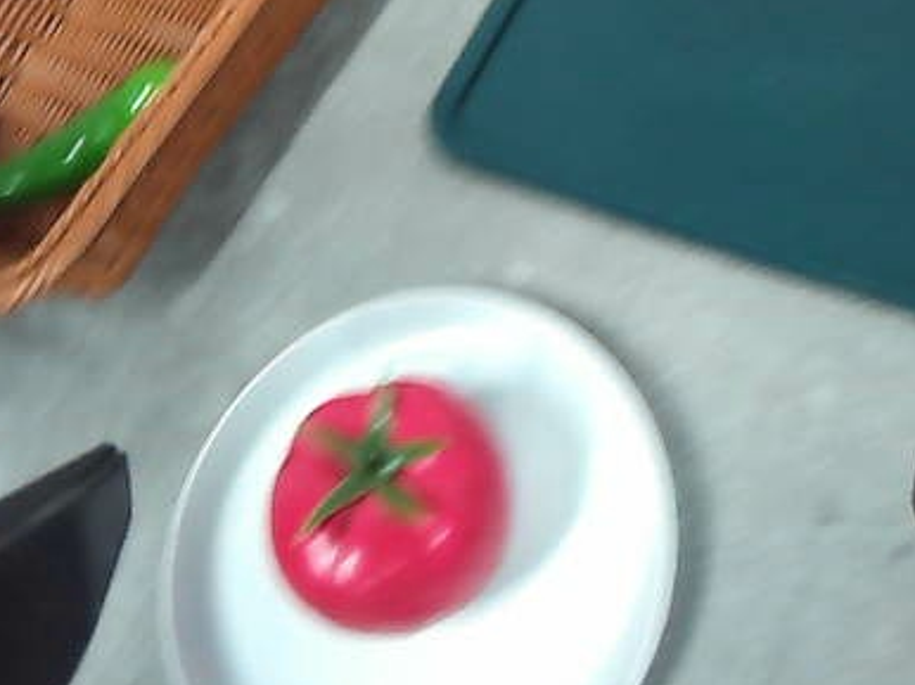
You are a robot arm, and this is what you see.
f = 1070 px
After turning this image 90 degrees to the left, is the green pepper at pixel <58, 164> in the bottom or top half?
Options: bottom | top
bottom
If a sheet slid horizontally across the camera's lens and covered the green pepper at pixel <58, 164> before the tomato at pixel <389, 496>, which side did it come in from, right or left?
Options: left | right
left
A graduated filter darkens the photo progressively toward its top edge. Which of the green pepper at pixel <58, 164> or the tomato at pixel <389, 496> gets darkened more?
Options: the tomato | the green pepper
the green pepper
